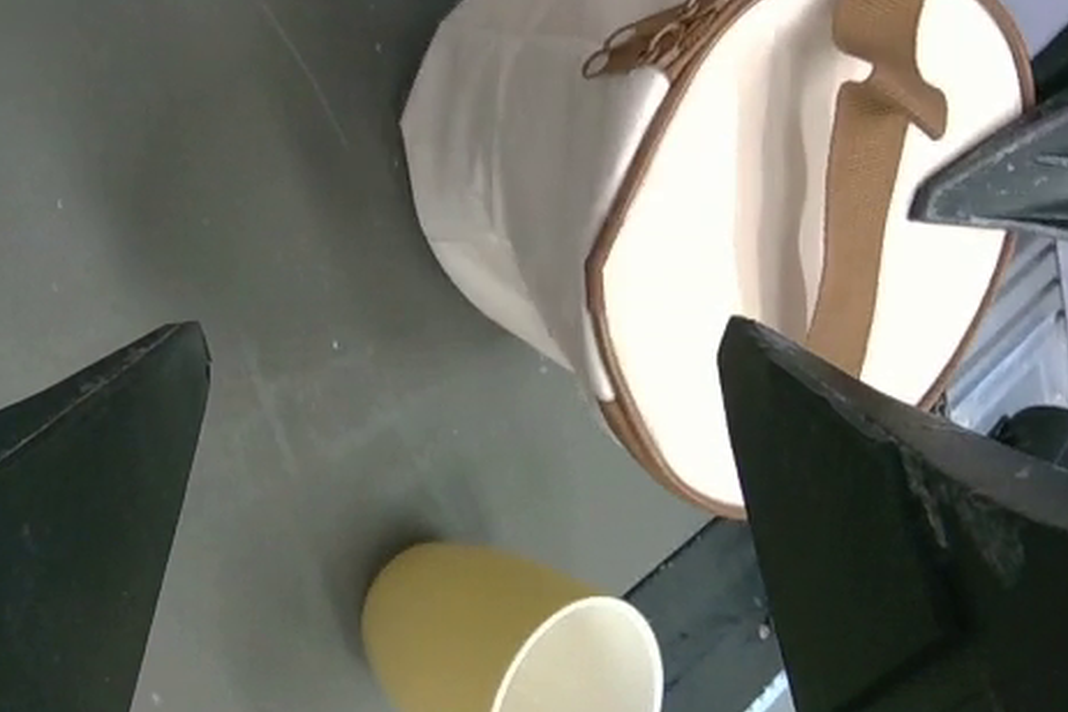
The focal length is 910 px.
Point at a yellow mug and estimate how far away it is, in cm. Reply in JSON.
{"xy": [458, 613], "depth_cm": 32.3}
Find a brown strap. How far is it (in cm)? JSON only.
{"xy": [874, 24], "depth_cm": 23.5}
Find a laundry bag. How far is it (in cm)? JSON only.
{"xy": [676, 128], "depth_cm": 22.7}
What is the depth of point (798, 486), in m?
0.11
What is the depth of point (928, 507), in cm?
8.2
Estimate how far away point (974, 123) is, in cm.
26.7
